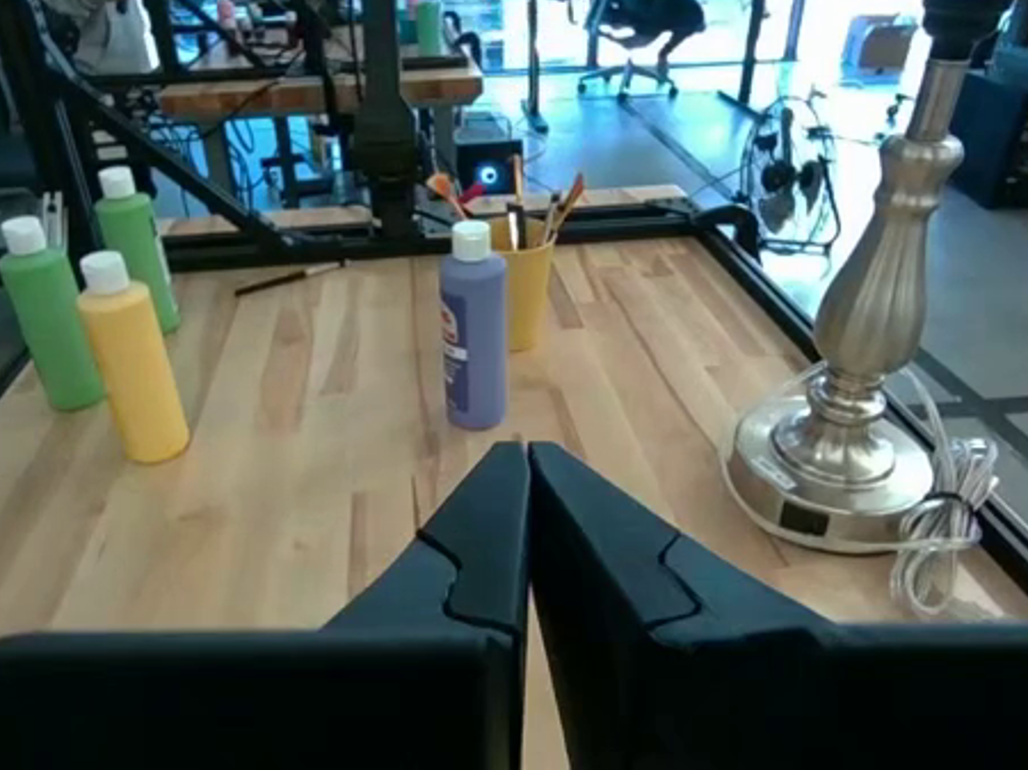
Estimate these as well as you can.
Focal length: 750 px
If the yellow cup tows the yellow paint bottle at (115, 305) behind it, which way is the pair heading in the image, right or left?
right

When passing the yellow paint bottle at (115, 305) over to the purple bottle at (476, 270), does the object travel rightward in the photo?
yes

